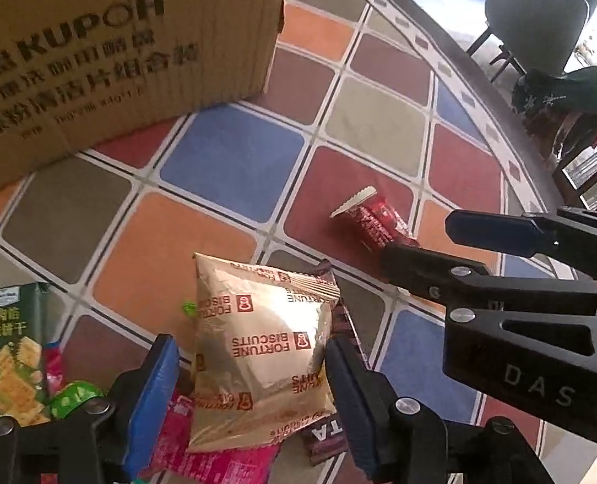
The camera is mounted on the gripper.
Point (367, 320) lies at roughly 17.1 cm from the camera.
The depth of point (229, 204) is 17.6 cm.
Point (221, 100) sits 19.1 cm from the camera.
In the comparison between point (167, 121) and point (515, 102), the closer to the camera is point (167, 121).
Point (229, 110) appears at a camera distance of 19.8 cm.
